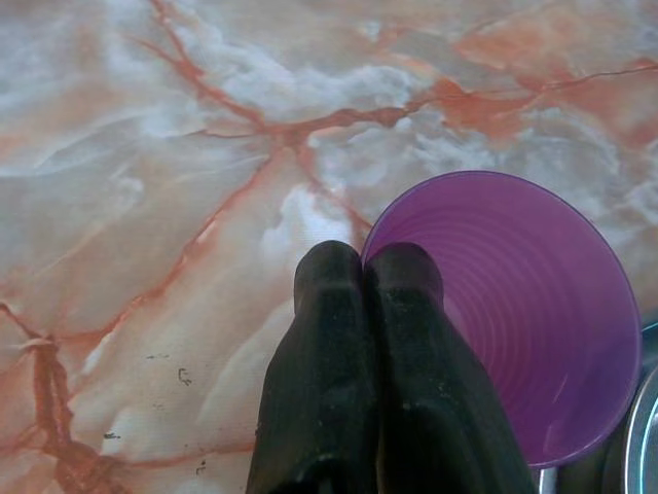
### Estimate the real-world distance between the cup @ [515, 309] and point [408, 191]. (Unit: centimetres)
6.0

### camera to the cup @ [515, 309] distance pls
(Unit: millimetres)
140

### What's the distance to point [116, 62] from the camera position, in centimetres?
24.0

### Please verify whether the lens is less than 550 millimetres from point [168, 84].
Yes

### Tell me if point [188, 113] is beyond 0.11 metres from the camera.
Yes

